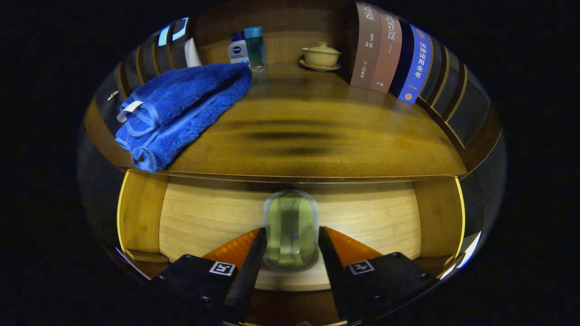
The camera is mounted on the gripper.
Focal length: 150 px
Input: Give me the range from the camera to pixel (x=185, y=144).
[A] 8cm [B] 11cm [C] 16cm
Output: [B]
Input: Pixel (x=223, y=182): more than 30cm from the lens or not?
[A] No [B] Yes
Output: [A]
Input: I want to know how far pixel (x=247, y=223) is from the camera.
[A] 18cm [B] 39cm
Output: [A]
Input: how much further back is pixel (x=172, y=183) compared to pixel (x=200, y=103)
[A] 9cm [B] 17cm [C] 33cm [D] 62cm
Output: [A]
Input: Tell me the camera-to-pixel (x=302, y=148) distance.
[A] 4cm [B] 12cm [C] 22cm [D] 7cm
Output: [B]
